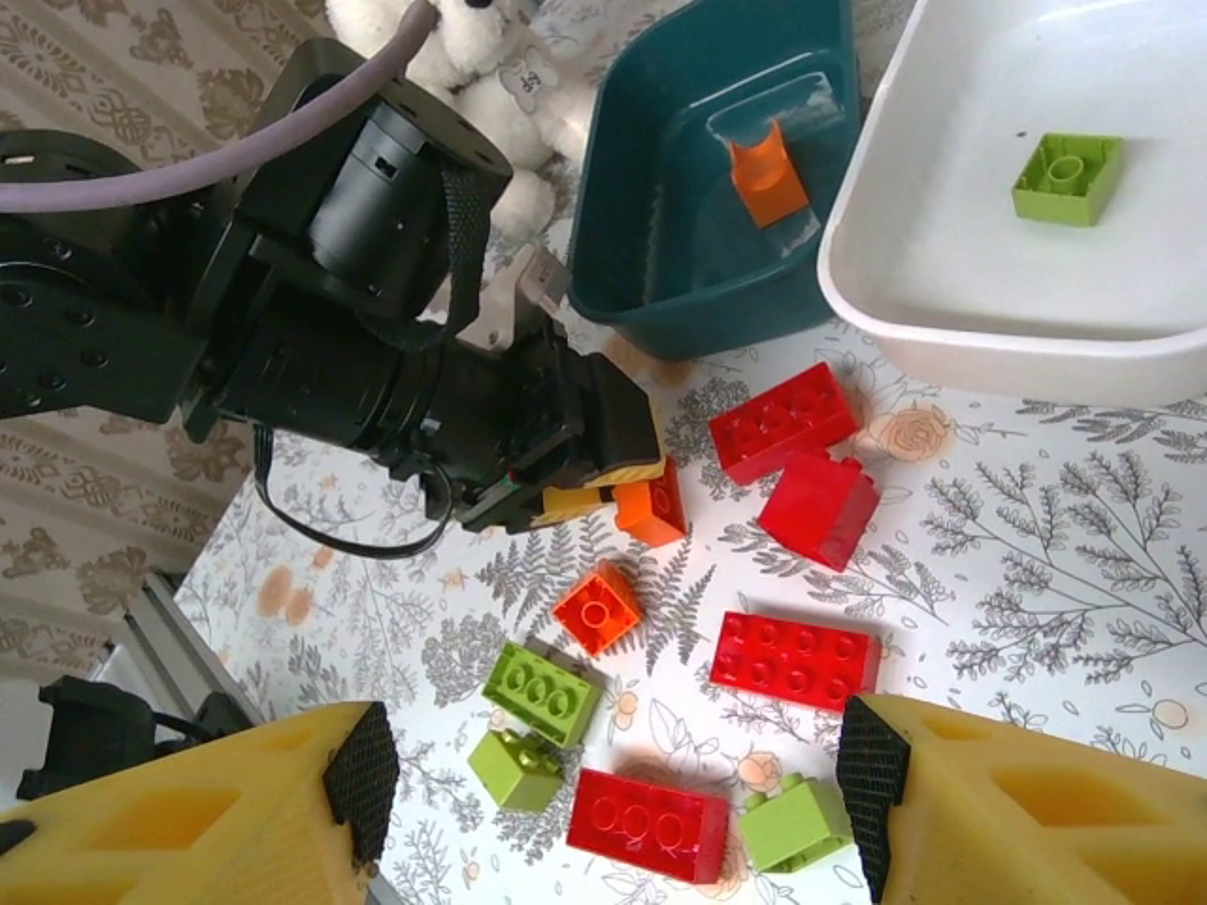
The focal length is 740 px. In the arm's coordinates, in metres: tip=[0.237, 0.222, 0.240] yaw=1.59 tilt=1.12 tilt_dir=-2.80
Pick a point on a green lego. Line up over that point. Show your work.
Green lego: at (1070, 178)
Spot straight below the gripper: (975, 852)
Offset right in the image ≈ 0.113 m
Offset up in the image ≈ 0.242 m
Image right, in the arm's axes = (cos(yaw), sin(yaw)) = (cos(1.59), sin(1.59)) = (-0.019, 1.000)
Image up, in the arm's axes = (-sin(yaw), cos(yaw)) = (-1.000, -0.019)
Move = offset right × image right + offset up × image up = 0.113 × (-0.019, 1.000) + 0.242 × (-1.000, -0.019) = (-0.244, 0.108) m
Goal = tip + move = (0.237, 0.222) + (-0.244, 0.108) = (-0.007, 0.330) m
Distance to move = √((-0.244)² + 0.108²) = 0.267 m
Already lined up (within 0.02 m)? 0.267 ≥ 0.02, so no
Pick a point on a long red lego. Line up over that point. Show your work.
Long red lego: at (655, 828)
Spot straight below the gripper: (975, 852)
Offset right in the image ≈ -0.114 m
Offset up in the image ≈ 0.015 m
Image right, in the arm's axes = (cos(yaw), sin(yaw)) = (cos(1.59), sin(1.59)) = (-0.019, 1.000)
Image up, in the arm's axes = (-sin(yaw), cos(yaw)) = (-1.000, -0.019)
Move = offset right × image right + offset up × image up = -0.114 × (-0.019, 1.000) + 0.015 × (-1.000, -0.019) = (-0.013, -0.114) m
Goal = tip + move = (0.237, 0.222) + (-0.013, -0.114) = (0.224, 0.108) m
Distance to move = √((-0.013)² + (-0.114)²) = 0.115 m
Already lined up (within 0.02 m)? 0.115 ≥ 0.02, so no
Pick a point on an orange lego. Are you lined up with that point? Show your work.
Orange lego: at (768, 183)
Spot straight below the gripper: (975, 852)
Offset right in the image ≈ -0.011 m
Offset up in the image ≈ 0.326 m
Image right, in the arm's axes = (cos(yaw), sin(yaw)) = (cos(1.59), sin(1.59)) = (-0.019, 1.000)
Image up, in the arm's axes = (-sin(yaw), cos(yaw)) = (-1.000, -0.019)
Move = offset right × image right + offset up × image up = -0.011 × (-0.019, 1.000) + 0.326 × (-1.000, -0.019) = (-0.326, -0.017) m
Goal = tip + move = (0.237, 0.222) + (-0.326, -0.017) = (-0.089, 0.205) m
Distance to move = √((-0.326)² + (-0.017)²) = 0.326 m
Lined up (within 0.02 m)? 0.326 ≥ 0.02, so no
